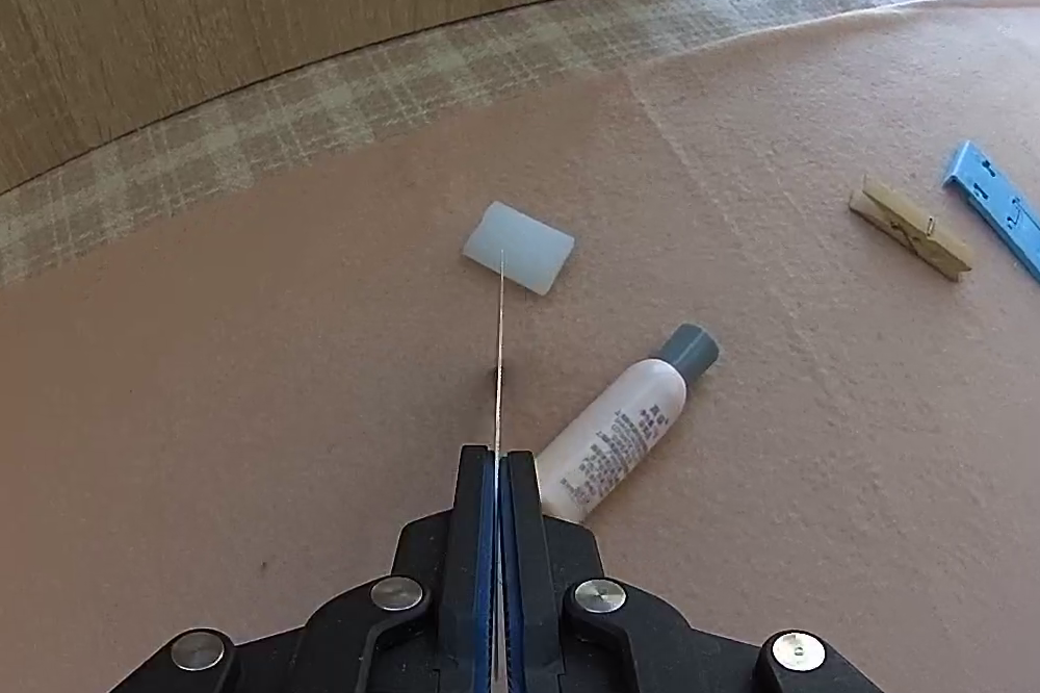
Is the pixel column number of the clothespin higher than that of the image's centre column? Answer: Yes
Scanning the image like a line of English text, which would you come to first, the clothespin or the white cap @ (520, 261)? Answer: The white cap
